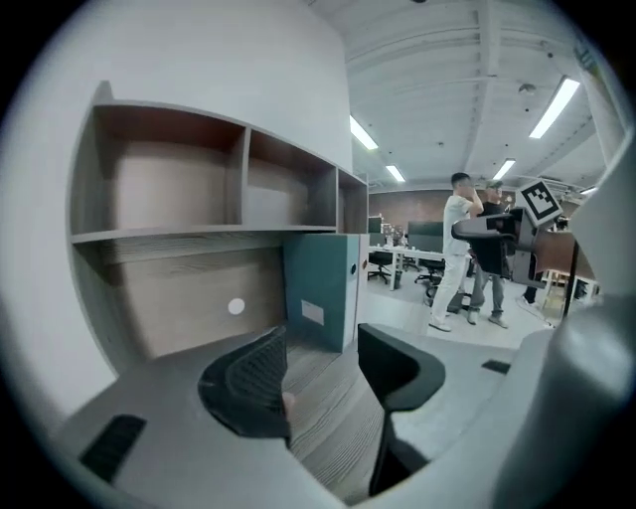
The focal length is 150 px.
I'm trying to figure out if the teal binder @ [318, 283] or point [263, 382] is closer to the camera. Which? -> point [263, 382]
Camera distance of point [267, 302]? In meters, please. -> about 0.49 metres
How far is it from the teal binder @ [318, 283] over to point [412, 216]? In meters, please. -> about 4.84 metres
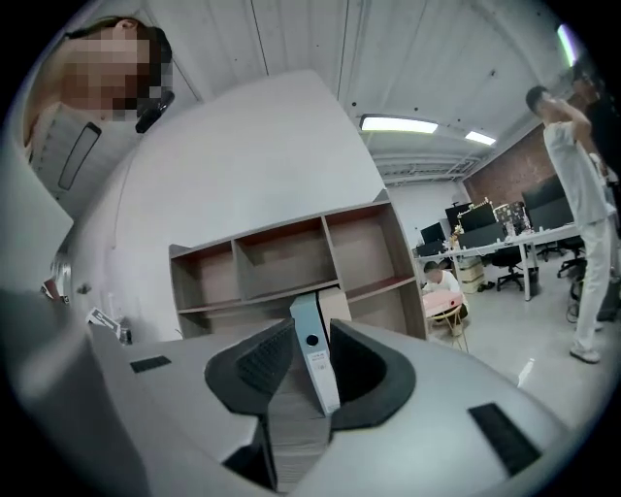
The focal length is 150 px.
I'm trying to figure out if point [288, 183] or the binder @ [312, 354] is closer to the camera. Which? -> the binder @ [312, 354]
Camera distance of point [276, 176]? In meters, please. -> about 0.64 metres
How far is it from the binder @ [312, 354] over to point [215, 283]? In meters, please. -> about 0.52 metres
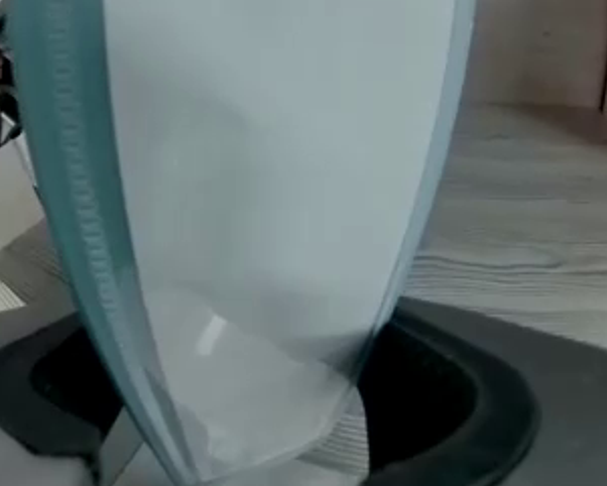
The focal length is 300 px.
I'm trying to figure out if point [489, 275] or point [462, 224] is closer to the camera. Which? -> point [489, 275]
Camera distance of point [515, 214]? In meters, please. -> about 0.23 metres
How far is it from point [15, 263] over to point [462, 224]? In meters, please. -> about 0.37 metres
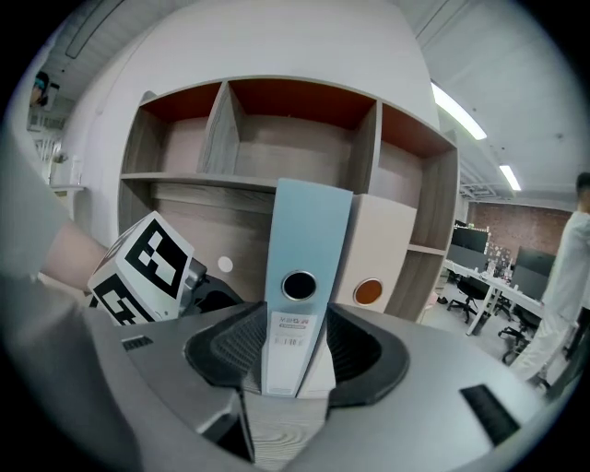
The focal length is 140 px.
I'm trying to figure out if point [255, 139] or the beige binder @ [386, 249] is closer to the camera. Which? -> the beige binder @ [386, 249]
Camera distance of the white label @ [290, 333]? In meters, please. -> about 0.12 metres
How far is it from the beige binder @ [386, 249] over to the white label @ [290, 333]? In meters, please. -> about 0.12 metres
